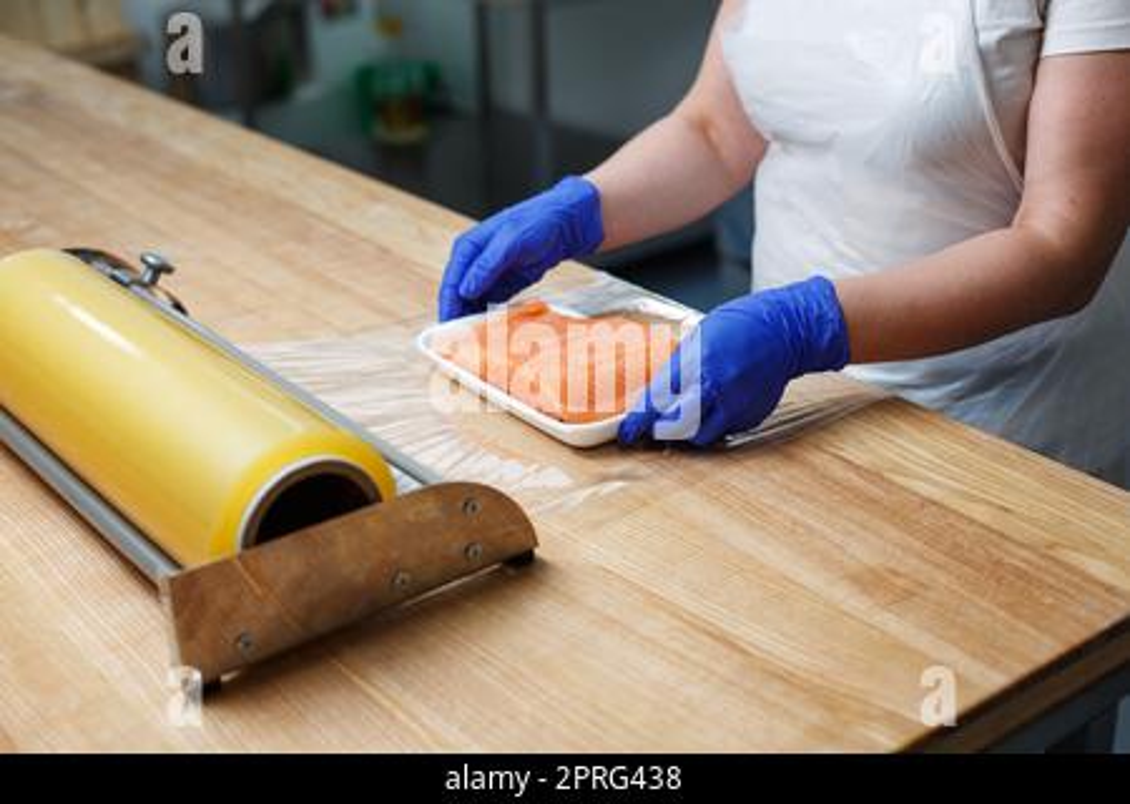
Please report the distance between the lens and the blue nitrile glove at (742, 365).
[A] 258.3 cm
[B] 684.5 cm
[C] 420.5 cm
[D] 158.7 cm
D
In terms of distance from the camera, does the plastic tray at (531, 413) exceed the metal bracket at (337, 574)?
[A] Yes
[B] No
A
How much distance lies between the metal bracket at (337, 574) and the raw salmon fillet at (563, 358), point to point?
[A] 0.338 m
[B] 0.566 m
A
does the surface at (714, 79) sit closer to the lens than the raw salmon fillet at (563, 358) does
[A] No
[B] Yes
A
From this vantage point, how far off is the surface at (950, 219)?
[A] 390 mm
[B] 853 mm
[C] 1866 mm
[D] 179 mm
C
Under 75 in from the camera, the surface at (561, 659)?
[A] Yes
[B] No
A
